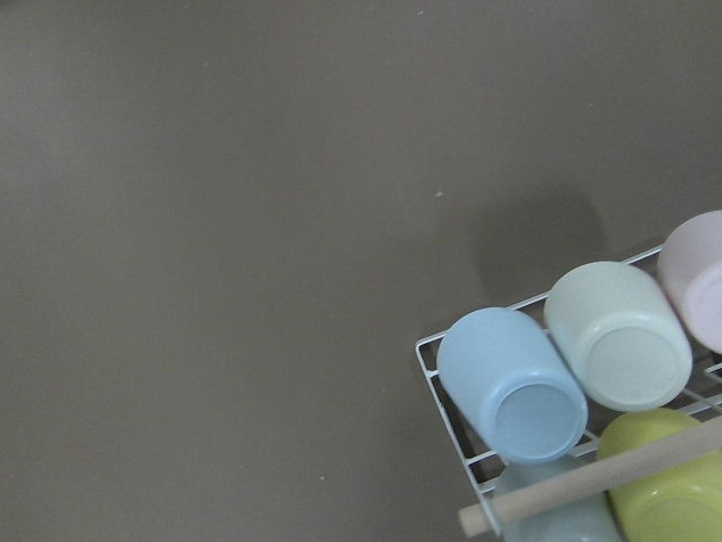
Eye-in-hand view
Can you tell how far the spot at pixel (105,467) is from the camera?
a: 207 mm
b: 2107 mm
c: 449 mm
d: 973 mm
c: 449 mm

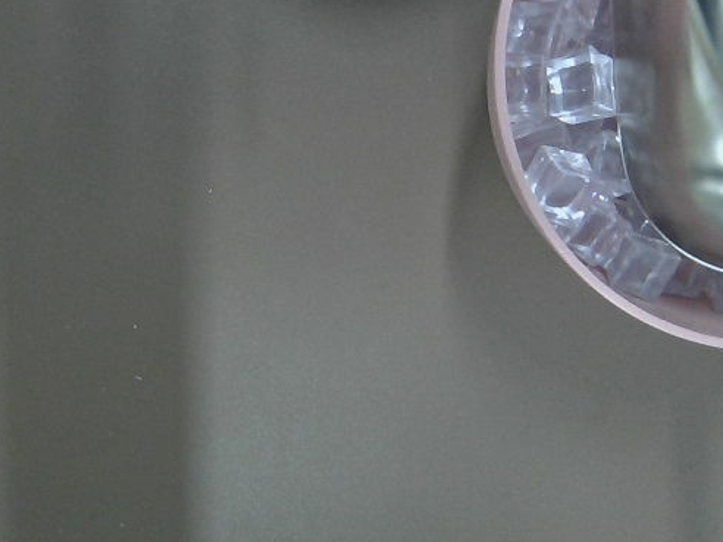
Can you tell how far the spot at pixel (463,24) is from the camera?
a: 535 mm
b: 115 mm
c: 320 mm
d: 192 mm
c: 320 mm

